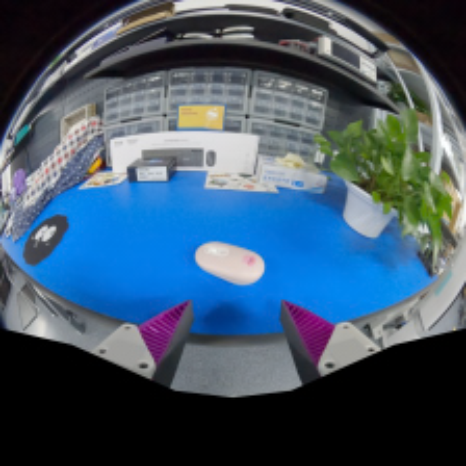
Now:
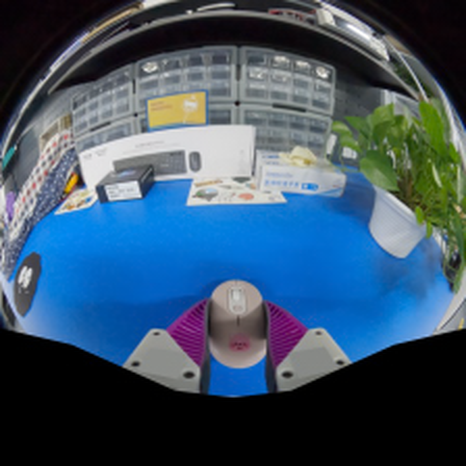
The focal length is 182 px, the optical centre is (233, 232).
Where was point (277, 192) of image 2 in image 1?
[272, 185]
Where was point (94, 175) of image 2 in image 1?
[123, 160]
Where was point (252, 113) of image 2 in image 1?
[258, 125]
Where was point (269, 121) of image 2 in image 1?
[270, 133]
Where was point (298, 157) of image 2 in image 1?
[290, 160]
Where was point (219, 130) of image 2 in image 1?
[232, 136]
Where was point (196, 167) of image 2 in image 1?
[211, 163]
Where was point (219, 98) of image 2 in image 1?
[233, 111]
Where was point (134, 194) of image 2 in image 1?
[161, 177]
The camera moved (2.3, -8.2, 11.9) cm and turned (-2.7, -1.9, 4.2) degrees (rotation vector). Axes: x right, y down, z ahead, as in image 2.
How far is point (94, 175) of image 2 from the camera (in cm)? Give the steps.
In image 1: (123, 160)
Lens distortion: too large to triangulate
Depth ≈ 42.1 cm
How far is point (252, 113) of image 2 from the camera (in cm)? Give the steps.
In image 1: (258, 125)
Lens distortion: too large to triangulate
Depth ≈ 41.0 cm
